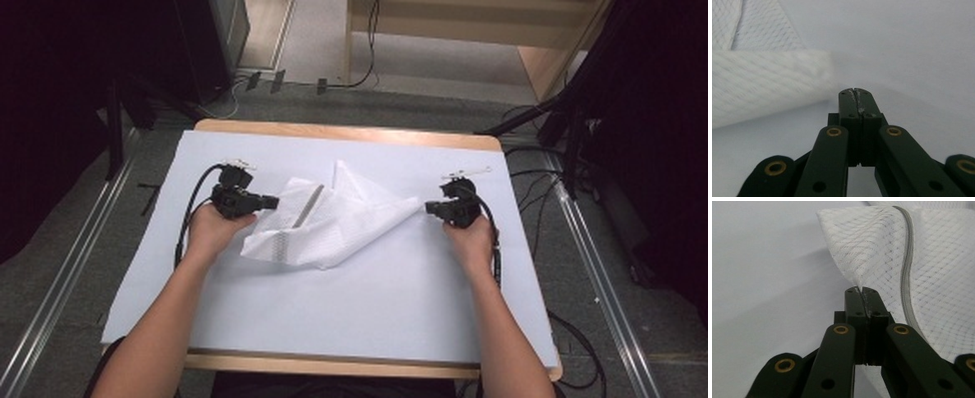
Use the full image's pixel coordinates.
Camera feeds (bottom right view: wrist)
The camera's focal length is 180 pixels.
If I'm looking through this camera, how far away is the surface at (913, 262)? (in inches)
7.0 in
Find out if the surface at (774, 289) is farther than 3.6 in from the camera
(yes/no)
Yes
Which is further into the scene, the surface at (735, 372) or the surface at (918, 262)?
The surface at (918, 262)
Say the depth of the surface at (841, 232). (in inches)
5.3 in
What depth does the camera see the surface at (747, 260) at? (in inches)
5.7 in
